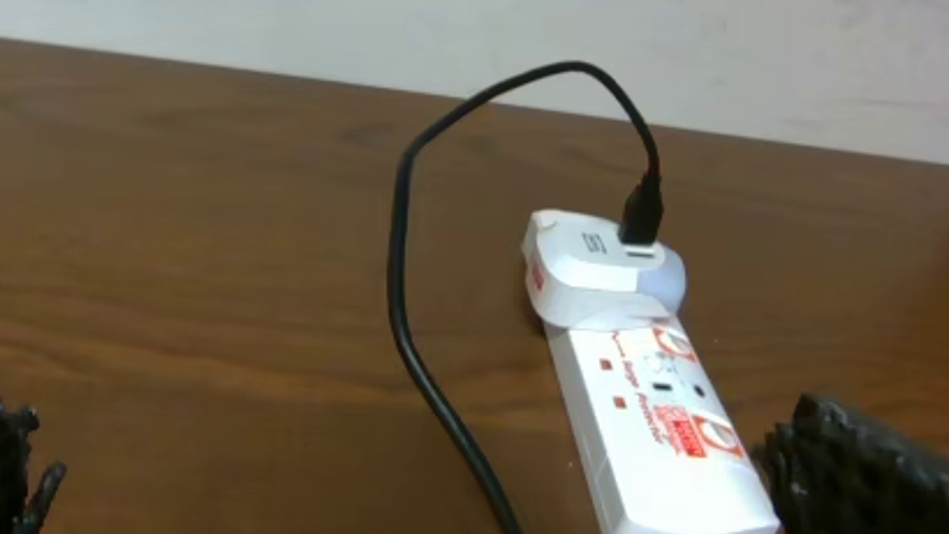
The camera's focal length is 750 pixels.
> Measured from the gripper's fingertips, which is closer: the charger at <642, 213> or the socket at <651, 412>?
socket
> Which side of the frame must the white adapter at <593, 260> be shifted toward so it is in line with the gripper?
left
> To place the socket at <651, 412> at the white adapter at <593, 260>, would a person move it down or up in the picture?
up
